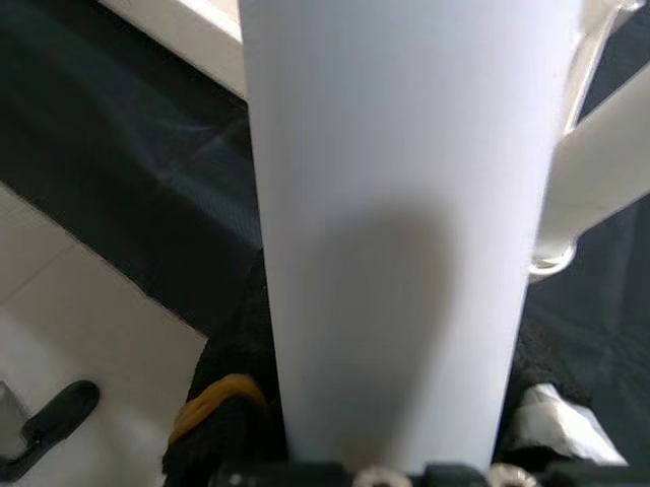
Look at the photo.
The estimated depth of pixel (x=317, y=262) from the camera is 0.055 m.
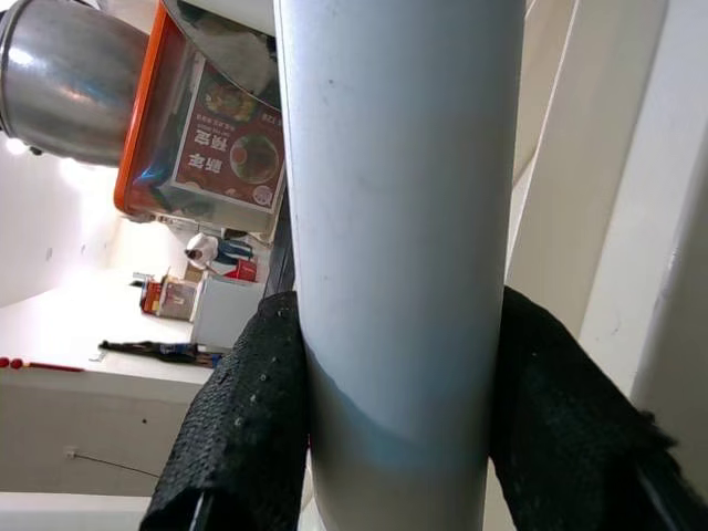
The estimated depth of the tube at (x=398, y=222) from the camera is 0.063 m.
